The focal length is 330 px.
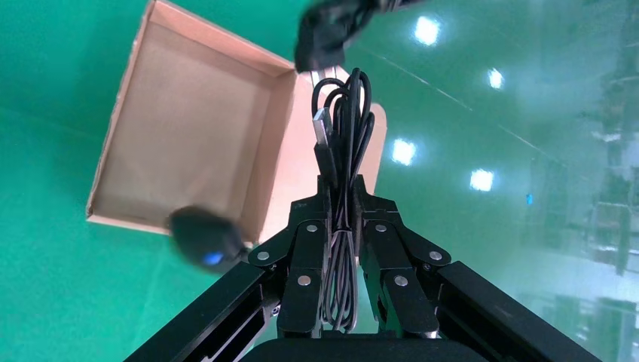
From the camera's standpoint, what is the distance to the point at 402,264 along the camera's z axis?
0.10 m

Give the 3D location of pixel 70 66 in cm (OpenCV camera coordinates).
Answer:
(-26.2, -12.3, 33.9)

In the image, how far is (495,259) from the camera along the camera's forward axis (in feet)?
2.62

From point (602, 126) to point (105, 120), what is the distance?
4.882ft

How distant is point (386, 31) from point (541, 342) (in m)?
0.60

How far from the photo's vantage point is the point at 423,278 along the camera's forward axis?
100 mm

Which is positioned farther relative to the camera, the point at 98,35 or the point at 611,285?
the point at 611,285

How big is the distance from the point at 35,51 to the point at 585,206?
1430 mm

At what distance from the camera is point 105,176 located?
1.163 ft

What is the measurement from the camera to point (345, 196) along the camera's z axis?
5.64 inches

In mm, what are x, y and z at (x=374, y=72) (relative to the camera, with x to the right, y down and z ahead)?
(93, -195, 572)

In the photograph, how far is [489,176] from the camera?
0.78 m

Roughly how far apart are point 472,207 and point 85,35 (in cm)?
74.4

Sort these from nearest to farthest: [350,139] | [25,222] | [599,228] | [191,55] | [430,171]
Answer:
1. [350,139]
2. [25,222]
3. [191,55]
4. [430,171]
5. [599,228]

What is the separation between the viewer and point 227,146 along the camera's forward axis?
43.0 cm

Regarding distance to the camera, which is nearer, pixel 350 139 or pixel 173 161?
pixel 350 139

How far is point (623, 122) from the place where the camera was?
4.103 ft

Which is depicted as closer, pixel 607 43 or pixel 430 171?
pixel 430 171

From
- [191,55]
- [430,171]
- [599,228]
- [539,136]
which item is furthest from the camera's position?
[599,228]

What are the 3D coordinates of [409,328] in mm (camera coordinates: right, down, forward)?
(20, 33, 74)

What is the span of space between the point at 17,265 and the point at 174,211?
150mm

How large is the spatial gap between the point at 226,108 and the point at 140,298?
9.90 inches

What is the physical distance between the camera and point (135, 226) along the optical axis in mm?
363
